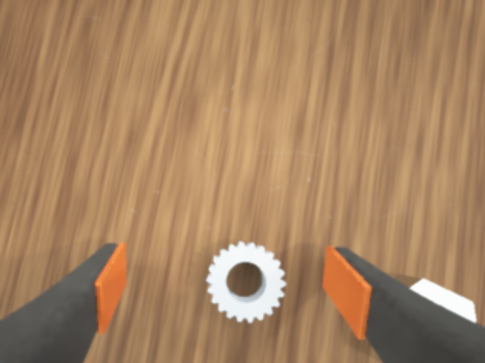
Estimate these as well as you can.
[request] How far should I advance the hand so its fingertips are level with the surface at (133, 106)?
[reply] 3.7 cm
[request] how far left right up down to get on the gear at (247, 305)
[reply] 0.9 cm right, 1.4 cm down
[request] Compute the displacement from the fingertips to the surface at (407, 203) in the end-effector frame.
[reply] 7.9 cm right, 2.2 cm up, 1.5 cm forward
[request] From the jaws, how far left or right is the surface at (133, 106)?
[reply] 4.2 cm left
